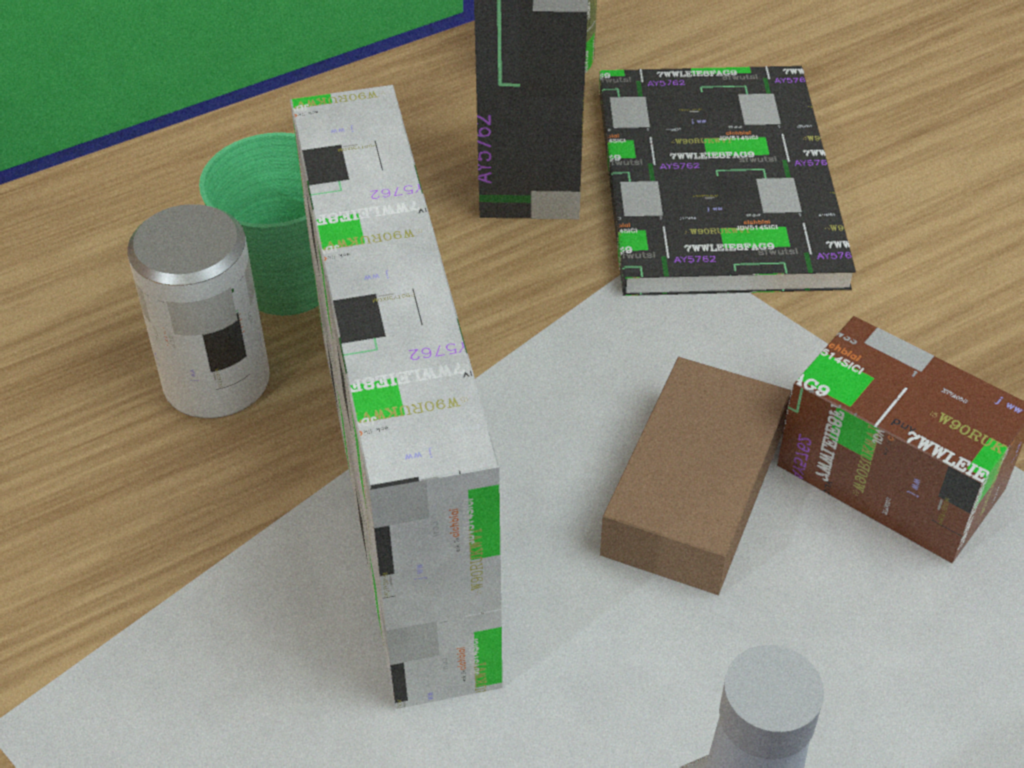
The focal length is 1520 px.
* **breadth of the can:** 0.06 m
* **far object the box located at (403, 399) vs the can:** the can
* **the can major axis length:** 0.13 m
